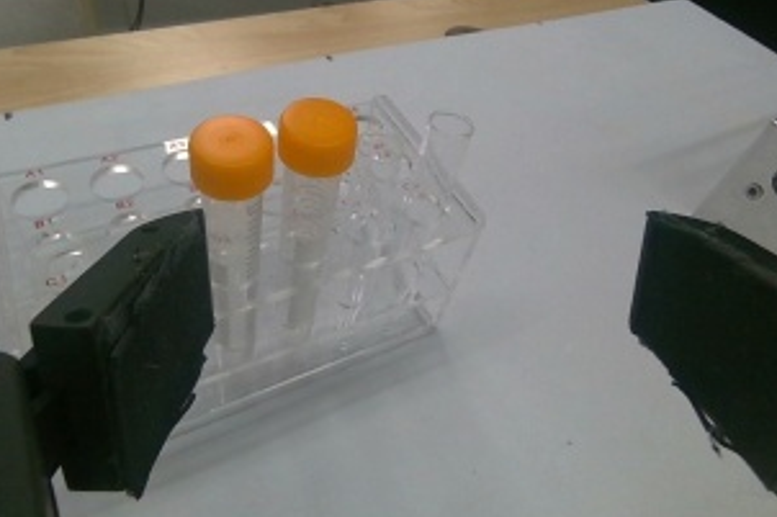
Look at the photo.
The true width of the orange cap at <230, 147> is 0.019 m.
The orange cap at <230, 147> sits 0.136 m from the camera.
